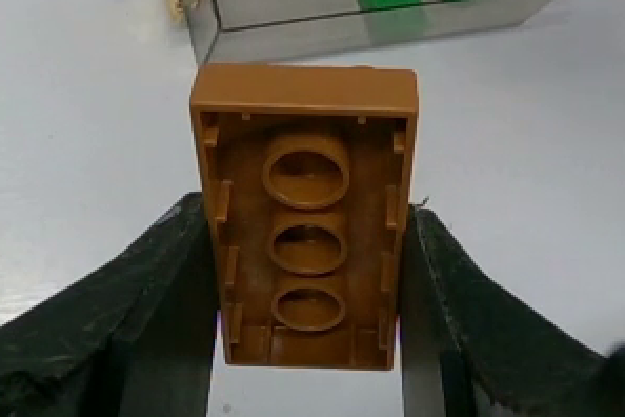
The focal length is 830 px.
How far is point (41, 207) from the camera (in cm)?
41.9
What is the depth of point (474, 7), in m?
0.484
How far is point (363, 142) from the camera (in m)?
0.125
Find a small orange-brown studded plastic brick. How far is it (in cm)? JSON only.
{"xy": [304, 146], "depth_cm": 12.1}
